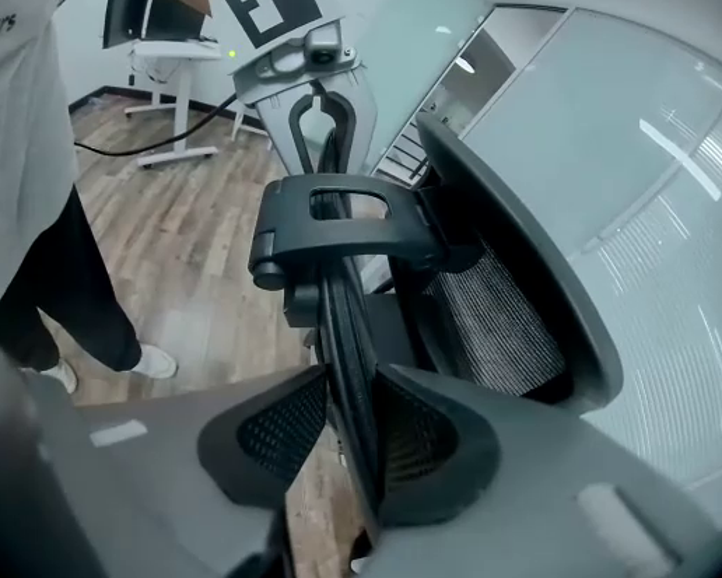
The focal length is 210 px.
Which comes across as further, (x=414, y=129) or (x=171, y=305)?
(x=414, y=129)

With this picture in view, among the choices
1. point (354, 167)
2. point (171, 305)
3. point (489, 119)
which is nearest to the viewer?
point (354, 167)

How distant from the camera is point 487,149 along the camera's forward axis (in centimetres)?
124.0

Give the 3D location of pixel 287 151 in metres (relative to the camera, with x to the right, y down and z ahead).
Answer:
(-0.064, -0.118, 0.154)

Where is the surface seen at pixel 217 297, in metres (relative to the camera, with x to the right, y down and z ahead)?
(-0.762, 0.059, 1.001)

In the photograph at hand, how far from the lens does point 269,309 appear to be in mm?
1136

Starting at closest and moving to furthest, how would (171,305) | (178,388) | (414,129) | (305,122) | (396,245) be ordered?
(396,245) < (178,388) < (171,305) < (305,122) < (414,129)

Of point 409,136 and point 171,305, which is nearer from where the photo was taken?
point 171,305

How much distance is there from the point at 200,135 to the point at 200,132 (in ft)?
0.198

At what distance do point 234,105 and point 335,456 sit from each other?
3.107 m

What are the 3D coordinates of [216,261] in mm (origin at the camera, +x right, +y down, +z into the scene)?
(-843, -147, 1077)

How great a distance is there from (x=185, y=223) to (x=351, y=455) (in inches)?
59.69

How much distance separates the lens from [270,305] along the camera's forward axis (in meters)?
1.152

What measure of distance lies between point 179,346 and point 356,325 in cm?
111.5

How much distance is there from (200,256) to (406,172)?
3.396 m

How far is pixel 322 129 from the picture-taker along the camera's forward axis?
2091mm

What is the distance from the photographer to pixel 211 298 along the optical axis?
0.981 meters

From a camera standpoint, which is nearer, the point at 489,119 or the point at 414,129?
the point at 489,119

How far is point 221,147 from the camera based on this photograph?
145.9cm

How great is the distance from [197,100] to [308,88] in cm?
289.7

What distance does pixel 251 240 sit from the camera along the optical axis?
126.9cm

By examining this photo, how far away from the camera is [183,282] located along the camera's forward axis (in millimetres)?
922

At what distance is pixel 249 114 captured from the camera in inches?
65.88
